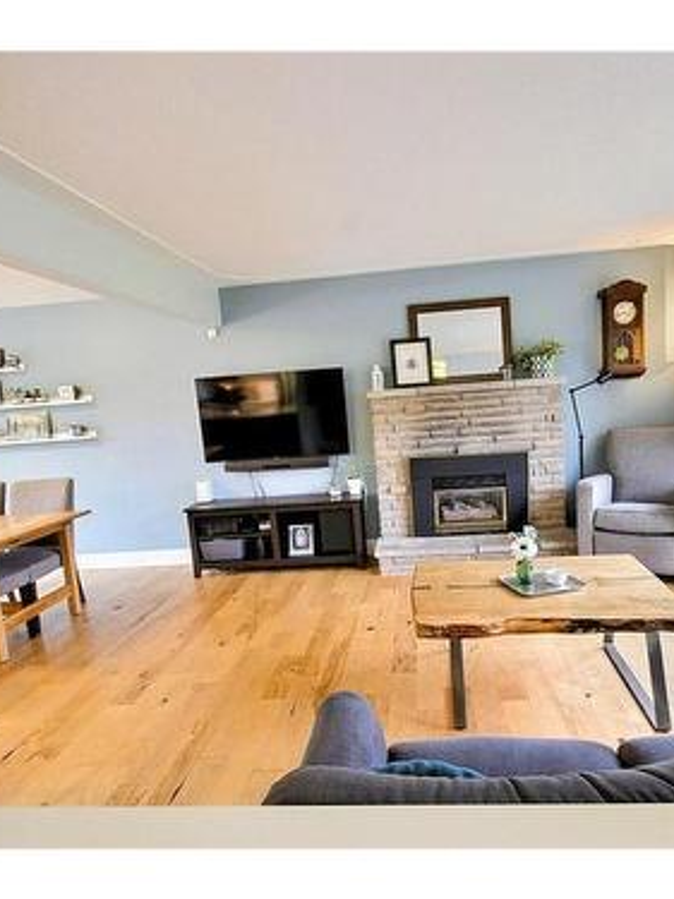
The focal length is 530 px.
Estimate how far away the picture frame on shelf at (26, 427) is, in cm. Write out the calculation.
Opposite edges: (6, 425), (51, 425)
Actual size ≈ 38.4 cm
Size in pixels = 51 − 6 = 45 px
Distance from the camera = focal length × actual size ÷ size in pixels = 530 × 38.4 ÷ 45 = 452.3 cm
